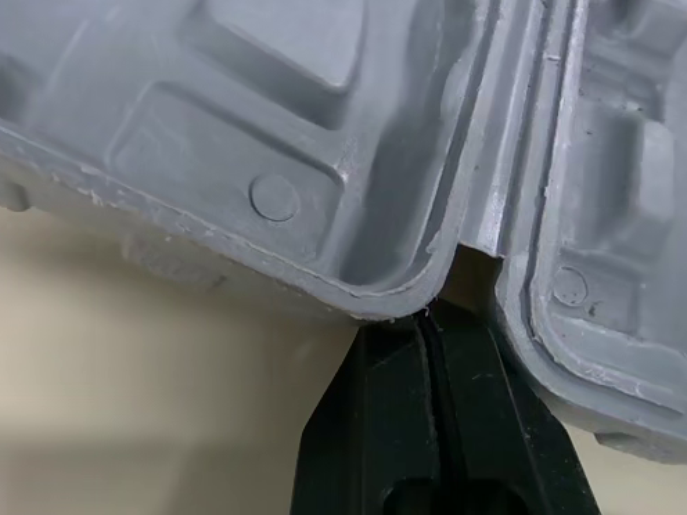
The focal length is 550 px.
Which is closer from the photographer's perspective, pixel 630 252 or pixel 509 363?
pixel 509 363

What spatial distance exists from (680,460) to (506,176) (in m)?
0.054

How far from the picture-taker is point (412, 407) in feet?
0.202

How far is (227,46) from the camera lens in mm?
92

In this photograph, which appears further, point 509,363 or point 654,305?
point 654,305

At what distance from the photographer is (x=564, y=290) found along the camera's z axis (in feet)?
0.298

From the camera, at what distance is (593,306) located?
0.093 m

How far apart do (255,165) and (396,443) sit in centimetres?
5.0

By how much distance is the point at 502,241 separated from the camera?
0.267 ft

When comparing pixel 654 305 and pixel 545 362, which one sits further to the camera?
pixel 654 305

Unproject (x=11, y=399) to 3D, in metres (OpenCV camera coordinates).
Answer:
(-0.051, 0.022, 0.084)

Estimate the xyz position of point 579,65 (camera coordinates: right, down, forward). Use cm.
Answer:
(4.3, -3.5, 9.8)

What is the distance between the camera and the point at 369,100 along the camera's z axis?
10.1 centimetres

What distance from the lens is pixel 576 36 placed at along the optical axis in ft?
0.330

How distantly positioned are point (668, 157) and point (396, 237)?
0.203ft

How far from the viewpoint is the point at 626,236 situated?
0.097 metres

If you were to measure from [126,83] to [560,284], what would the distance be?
7.7 cm

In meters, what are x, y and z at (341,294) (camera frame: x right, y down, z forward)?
(0.000, 0.005, 0.070)

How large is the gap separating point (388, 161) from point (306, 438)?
5.2 centimetres

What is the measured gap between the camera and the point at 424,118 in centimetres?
9.6

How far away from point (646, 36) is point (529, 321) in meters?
0.087
